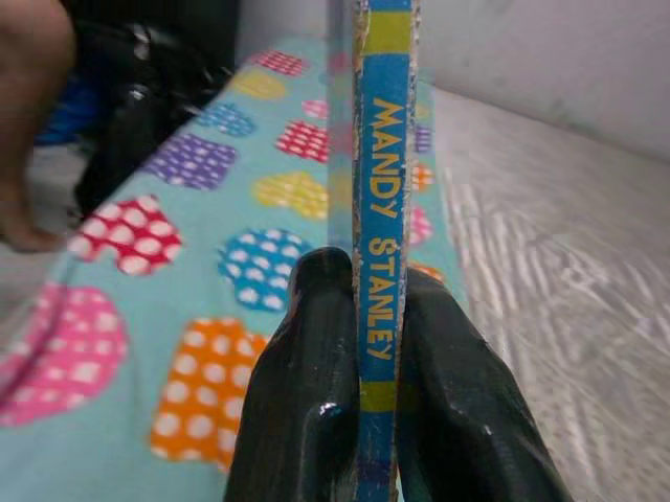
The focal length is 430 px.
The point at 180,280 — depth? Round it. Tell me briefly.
I'd estimate 46 cm.

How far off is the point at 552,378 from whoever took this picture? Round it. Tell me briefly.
I'd estimate 49 cm.

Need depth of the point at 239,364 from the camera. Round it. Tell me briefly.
The depth is 40 cm.

